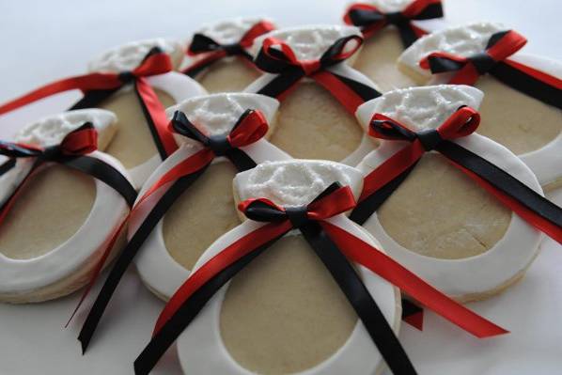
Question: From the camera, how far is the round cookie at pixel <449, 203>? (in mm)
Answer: The round cookie at pixel <449, 203> sits about 329 mm away.

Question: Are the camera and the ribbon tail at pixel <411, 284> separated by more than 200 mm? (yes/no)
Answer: Yes.

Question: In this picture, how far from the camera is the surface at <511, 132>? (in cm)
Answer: Somewhere near 35.5 cm.

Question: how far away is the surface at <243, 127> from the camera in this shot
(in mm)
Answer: About 351 mm.

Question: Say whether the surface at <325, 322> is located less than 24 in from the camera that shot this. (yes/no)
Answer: Yes.

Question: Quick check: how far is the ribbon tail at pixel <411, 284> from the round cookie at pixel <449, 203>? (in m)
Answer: Estimated: 0.040 m.

